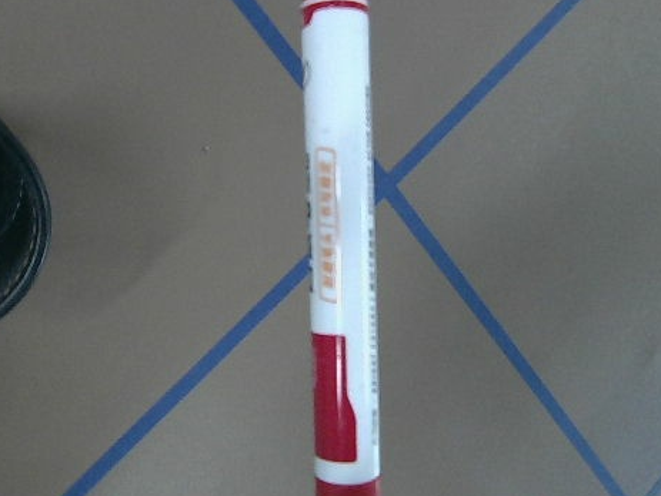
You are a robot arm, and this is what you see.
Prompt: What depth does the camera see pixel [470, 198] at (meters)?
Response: Pixel [470, 198] sits about 0.436 m away.

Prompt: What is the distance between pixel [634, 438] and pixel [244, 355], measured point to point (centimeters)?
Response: It's about 36.4 cm.

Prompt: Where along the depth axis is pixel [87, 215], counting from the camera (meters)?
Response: About 0.332 m.

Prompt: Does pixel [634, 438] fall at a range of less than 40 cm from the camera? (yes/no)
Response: No

